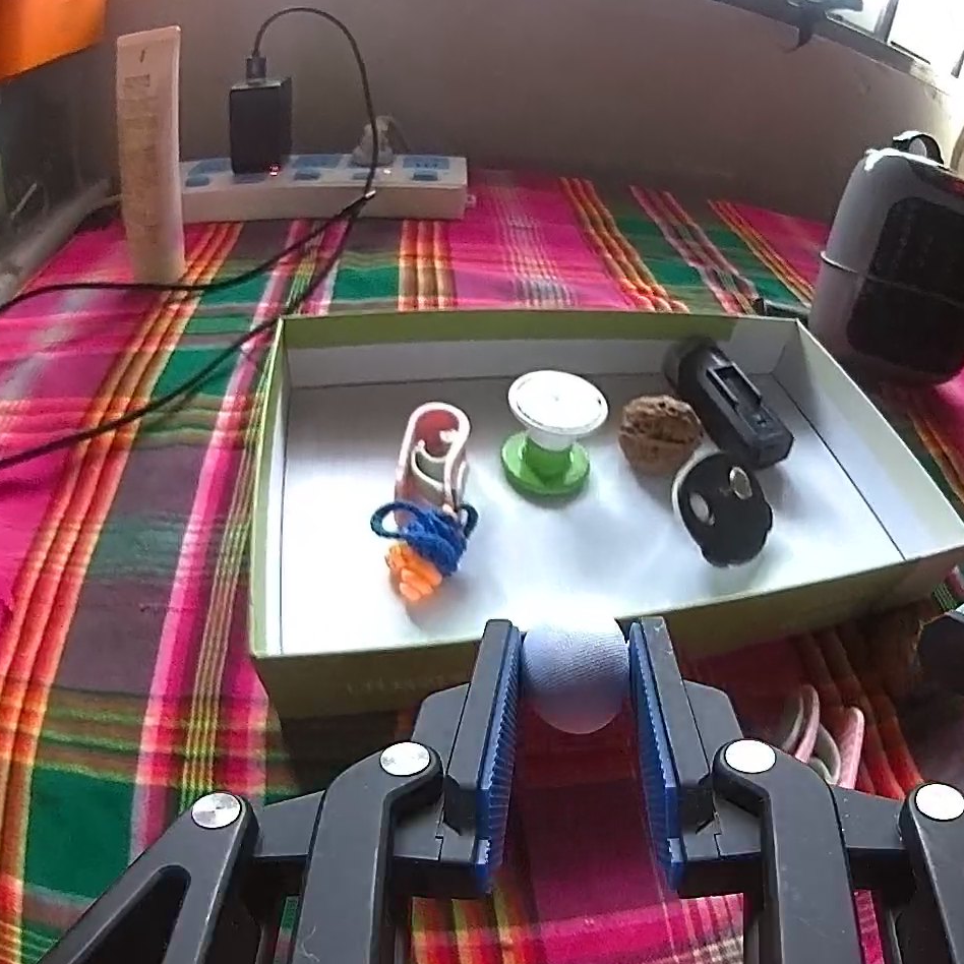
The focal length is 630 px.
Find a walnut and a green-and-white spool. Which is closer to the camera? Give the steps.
Walnut: pixel (658, 433), depth ≈ 23.2 cm
Green-and-white spool: pixel (551, 433), depth ≈ 20.5 cm
Depths: 20.5 < 23.2
Closer: green-and-white spool
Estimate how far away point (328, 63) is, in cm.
42.7
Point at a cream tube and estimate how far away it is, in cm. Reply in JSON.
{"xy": [153, 148], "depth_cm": 23.7}
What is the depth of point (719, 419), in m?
0.260
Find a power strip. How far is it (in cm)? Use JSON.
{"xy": [325, 184], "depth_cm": 36.1}
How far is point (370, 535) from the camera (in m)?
0.198
